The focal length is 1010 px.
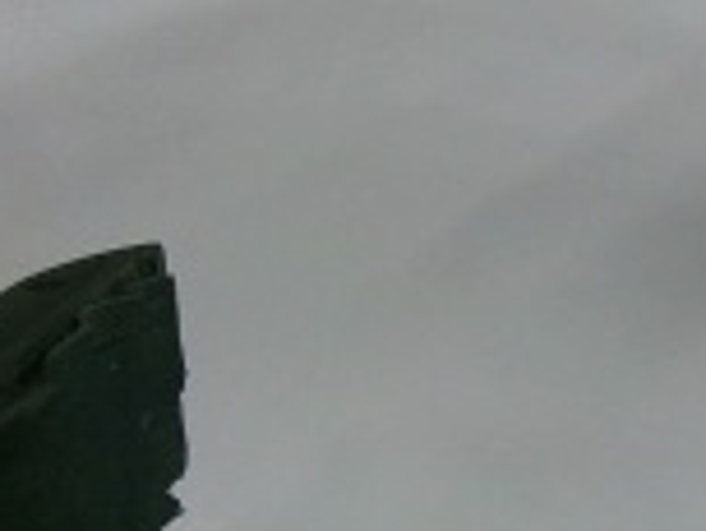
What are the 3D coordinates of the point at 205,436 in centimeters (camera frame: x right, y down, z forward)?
(-3.1, 3.8, 23.2)

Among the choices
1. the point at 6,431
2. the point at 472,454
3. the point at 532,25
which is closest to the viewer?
the point at 6,431

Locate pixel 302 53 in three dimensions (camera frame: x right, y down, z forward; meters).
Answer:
(-0.017, -0.078, 0.376)

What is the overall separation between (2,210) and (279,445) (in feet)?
0.40

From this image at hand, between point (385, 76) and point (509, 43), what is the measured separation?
0.06 meters

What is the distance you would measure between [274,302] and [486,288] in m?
0.06

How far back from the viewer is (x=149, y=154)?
0.32 metres

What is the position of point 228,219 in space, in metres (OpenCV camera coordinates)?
(-0.034, -0.013, 0.296)

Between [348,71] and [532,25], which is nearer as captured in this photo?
[348,71]

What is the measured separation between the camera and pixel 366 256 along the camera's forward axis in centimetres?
28.1

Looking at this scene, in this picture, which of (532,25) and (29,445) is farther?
(532,25)

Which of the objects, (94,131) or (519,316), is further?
(94,131)

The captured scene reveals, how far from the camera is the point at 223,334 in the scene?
0.26 metres

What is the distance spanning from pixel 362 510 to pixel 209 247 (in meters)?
0.10

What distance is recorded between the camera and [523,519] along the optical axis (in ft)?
0.69

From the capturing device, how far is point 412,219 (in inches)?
11.61

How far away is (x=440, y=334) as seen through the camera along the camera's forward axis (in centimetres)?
25.5

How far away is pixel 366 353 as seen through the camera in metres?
0.25

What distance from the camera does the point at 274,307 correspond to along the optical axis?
0.872 ft

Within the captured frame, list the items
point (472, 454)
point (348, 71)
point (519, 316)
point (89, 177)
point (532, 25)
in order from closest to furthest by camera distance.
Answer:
1. point (472, 454)
2. point (519, 316)
3. point (89, 177)
4. point (348, 71)
5. point (532, 25)

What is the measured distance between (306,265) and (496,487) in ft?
0.29

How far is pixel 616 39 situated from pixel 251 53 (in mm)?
140

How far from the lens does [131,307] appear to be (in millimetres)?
88
